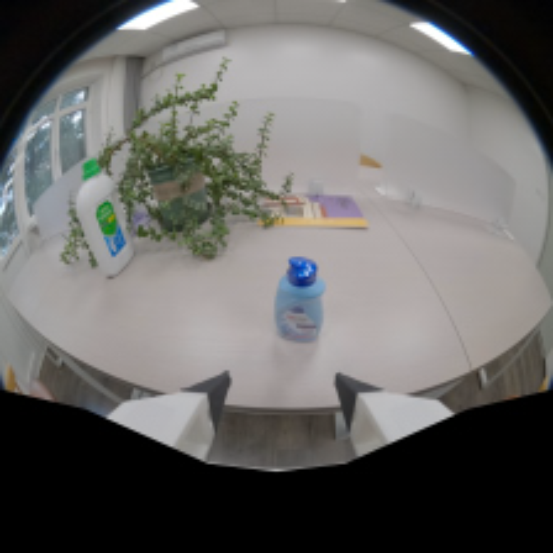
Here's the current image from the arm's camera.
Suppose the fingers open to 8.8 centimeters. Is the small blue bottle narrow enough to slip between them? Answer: Yes.
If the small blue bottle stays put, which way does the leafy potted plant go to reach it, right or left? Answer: Right.
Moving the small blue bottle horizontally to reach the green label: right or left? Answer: Left.
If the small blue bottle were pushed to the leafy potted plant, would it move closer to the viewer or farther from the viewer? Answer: Farther.
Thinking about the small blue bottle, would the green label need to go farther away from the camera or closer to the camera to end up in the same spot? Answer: Closer.
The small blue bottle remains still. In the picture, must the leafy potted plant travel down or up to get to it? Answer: Down.
